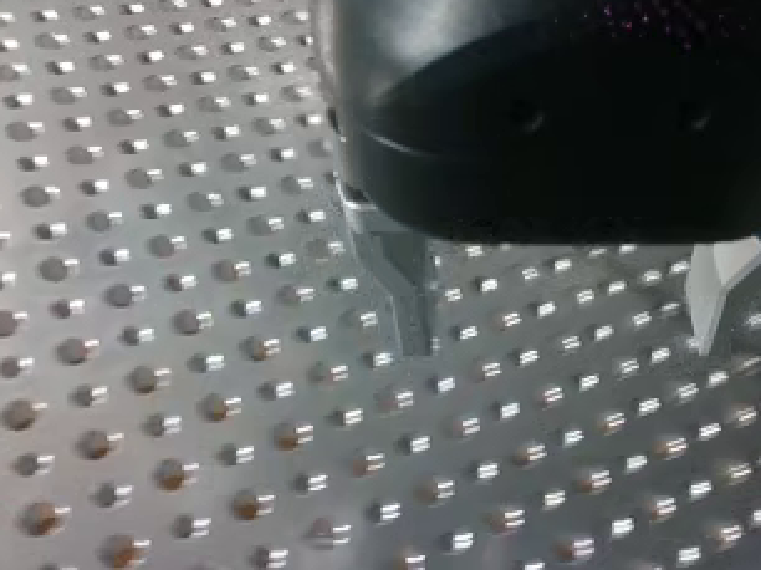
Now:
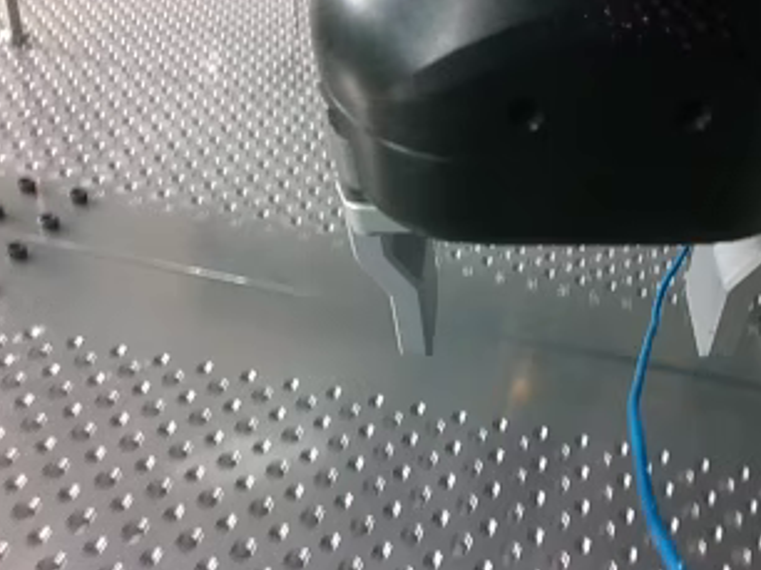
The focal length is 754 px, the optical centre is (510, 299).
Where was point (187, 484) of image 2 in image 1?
out of view
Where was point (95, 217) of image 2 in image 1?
out of view
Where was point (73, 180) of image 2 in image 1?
out of view
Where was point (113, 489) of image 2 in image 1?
out of view
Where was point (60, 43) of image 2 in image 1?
out of view
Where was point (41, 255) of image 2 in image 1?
out of view
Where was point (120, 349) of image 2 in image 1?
out of view
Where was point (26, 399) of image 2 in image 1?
out of view
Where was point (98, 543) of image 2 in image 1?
out of view
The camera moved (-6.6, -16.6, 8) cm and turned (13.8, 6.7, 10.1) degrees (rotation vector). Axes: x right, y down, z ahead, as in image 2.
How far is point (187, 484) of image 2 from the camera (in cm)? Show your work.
Match in image 1: out of view, so can't triangulate
Depth ≈ 30.0 cm
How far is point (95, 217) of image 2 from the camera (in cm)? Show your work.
Match in image 1: out of view, so can't triangulate
Depth ≈ 42.6 cm
